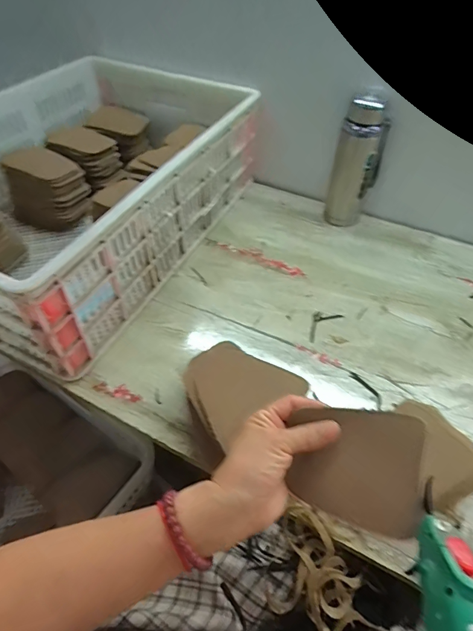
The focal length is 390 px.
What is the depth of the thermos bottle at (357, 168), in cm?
69.6
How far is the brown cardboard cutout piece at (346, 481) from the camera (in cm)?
31.0
